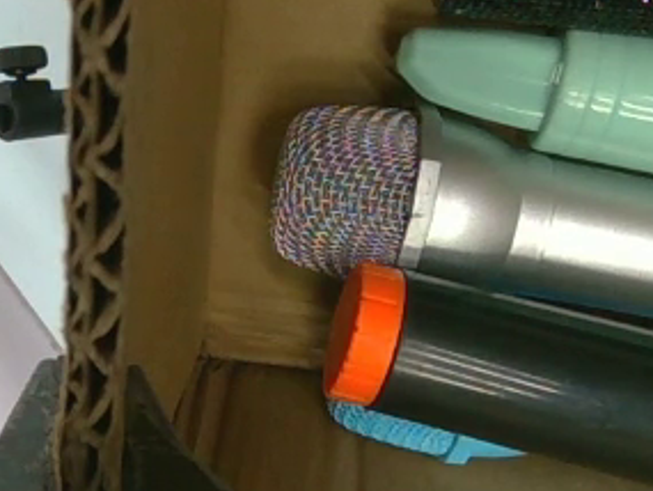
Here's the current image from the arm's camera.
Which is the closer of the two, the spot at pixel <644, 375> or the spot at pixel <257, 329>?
The spot at pixel <644, 375>
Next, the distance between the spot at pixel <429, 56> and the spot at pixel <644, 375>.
Roughly 86 millimeters
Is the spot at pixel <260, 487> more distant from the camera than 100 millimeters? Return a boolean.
True
